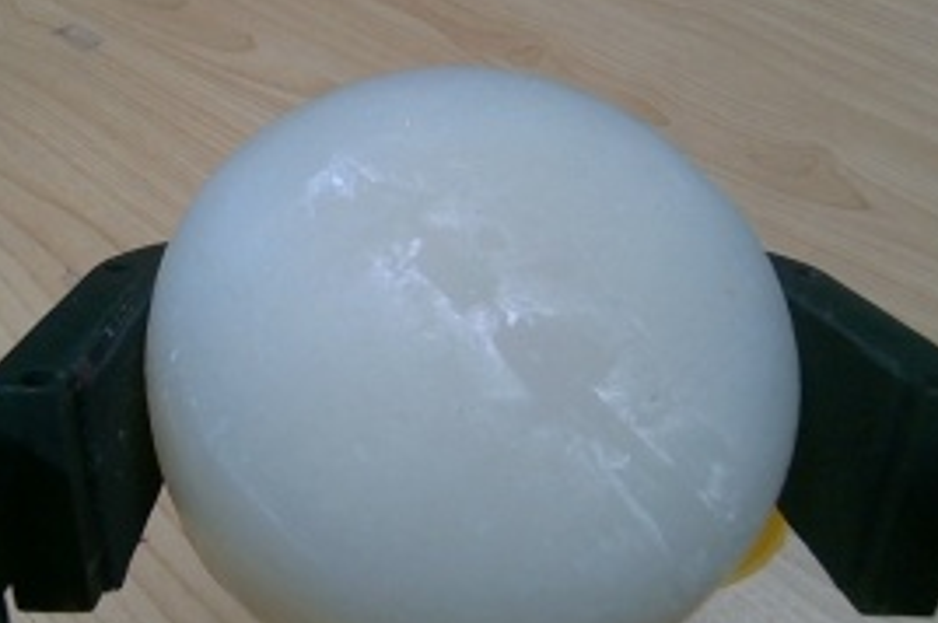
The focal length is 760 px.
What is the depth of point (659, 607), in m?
0.064
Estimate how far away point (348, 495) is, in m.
0.064
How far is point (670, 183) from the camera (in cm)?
7.6
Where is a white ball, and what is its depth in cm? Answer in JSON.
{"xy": [474, 355], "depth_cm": 6.6}
